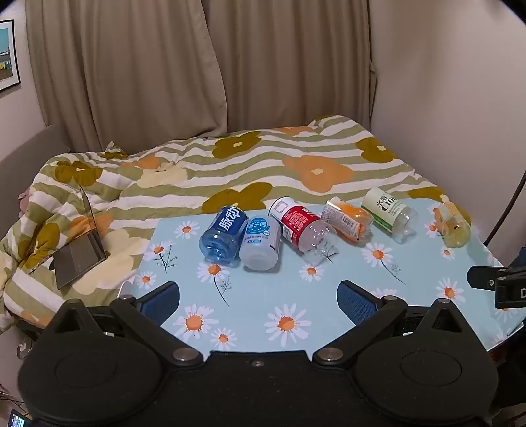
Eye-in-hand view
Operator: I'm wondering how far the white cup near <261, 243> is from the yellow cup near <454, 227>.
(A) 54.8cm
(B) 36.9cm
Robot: B
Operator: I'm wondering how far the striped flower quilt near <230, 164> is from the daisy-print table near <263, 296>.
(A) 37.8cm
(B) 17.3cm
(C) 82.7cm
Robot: C
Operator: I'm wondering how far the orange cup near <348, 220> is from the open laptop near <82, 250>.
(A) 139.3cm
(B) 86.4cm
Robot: B
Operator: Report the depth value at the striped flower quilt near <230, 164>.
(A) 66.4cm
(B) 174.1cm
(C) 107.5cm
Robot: C
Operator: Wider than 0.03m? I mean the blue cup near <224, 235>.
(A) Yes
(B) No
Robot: A
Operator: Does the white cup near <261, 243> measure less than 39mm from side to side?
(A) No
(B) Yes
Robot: A
